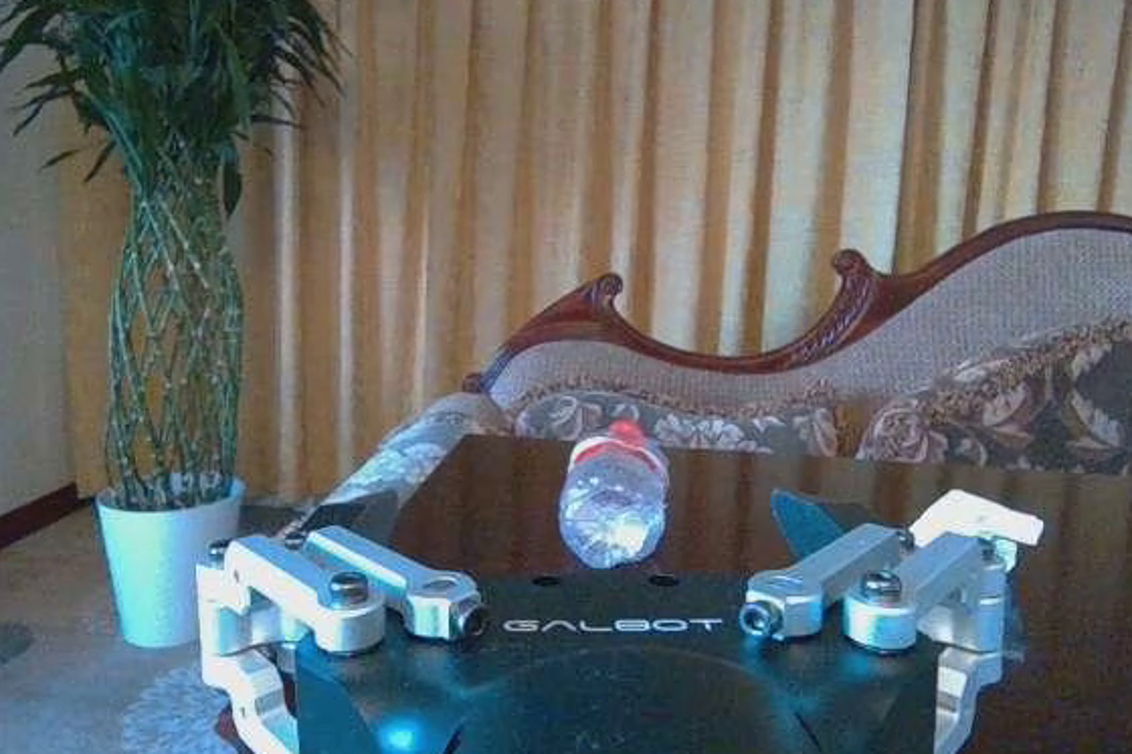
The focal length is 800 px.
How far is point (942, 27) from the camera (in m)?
2.289
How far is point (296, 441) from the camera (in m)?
2.596
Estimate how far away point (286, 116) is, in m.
2.484
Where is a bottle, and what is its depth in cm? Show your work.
Position in the image: (617, 482)
Opposite edges: (562, 489), (666, 499)
Span in pixels = √((666 − 562)² + (499 − 489)²) = 104 px
Physical span ≈ 6.5 cm
Distance from the camera = focal length × physical span / span in pixels = 800 × 6.5 / 104 = 50.0 cm
